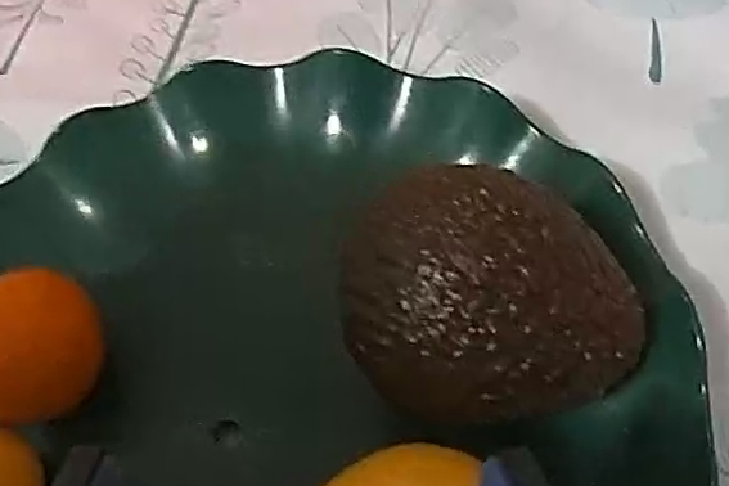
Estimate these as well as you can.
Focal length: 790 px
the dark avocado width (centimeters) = 6.7
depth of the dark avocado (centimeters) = 16.1
